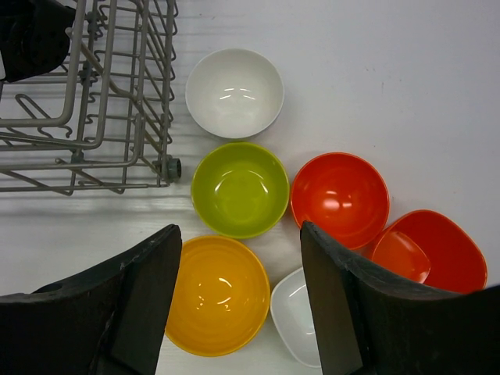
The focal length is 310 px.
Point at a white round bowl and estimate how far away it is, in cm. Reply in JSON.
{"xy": [234, 92], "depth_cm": 41.1}
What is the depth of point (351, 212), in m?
0.376
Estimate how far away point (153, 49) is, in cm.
42.1
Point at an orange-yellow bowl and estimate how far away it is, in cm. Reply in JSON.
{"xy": [215, 297], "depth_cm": 35.8}
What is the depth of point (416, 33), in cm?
45.6
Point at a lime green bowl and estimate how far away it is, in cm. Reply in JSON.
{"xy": [240, 187], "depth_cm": 39.7}
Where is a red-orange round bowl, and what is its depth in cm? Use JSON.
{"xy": [340, 197], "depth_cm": 38.1}
